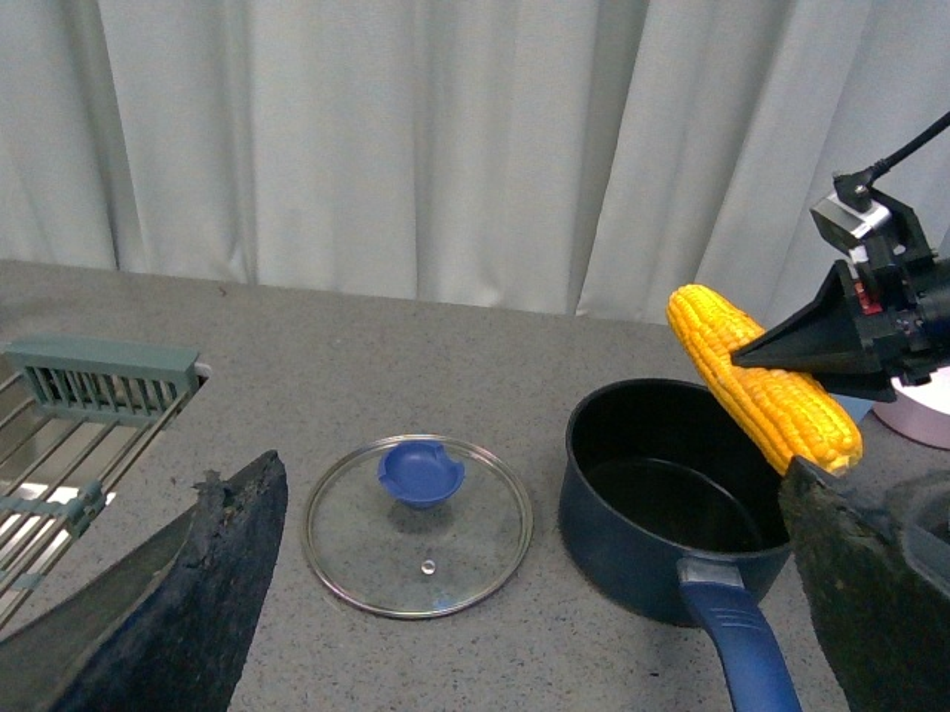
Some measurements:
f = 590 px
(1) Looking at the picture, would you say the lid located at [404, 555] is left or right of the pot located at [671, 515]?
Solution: Left
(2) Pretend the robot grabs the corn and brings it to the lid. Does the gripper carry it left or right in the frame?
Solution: Left
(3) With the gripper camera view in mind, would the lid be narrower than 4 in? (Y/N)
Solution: N
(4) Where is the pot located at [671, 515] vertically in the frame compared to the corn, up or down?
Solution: Down
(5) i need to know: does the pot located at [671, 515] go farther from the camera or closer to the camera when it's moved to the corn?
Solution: Closer
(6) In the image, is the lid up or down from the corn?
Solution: Down
